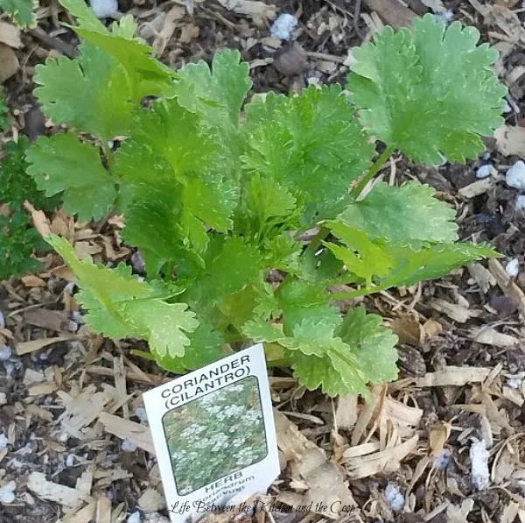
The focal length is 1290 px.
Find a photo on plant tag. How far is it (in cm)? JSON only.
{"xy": [215, 434], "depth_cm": 27.5}
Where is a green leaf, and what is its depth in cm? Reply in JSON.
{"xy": [429, 89], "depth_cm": 28.6}
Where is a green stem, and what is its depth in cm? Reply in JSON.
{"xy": [372, 172], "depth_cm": 29.4}
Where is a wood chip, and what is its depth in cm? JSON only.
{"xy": [312, 471], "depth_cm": 29.7}
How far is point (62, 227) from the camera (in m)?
0.322
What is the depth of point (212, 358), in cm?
27.3
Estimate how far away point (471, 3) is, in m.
0.351
